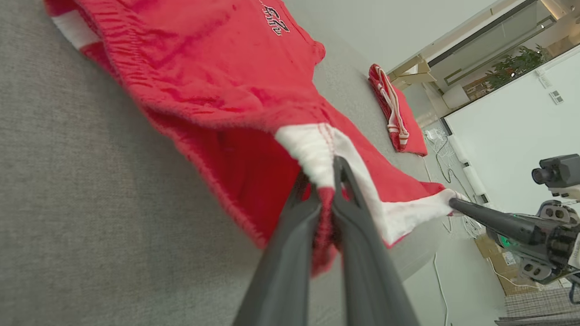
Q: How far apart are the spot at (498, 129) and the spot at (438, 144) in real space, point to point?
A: 1.31 meters.
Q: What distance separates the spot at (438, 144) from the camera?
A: 2.75 meters.
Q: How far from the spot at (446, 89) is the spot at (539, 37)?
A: 1.34 meters.
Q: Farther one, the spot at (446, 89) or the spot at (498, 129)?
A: The spot at (446, 89).
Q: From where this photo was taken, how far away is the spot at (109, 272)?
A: 0.14 meters.
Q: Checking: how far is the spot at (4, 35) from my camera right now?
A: 0.13 meters.
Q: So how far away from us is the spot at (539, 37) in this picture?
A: 3.38 meters.
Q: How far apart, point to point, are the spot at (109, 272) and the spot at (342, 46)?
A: 0.52 meters.
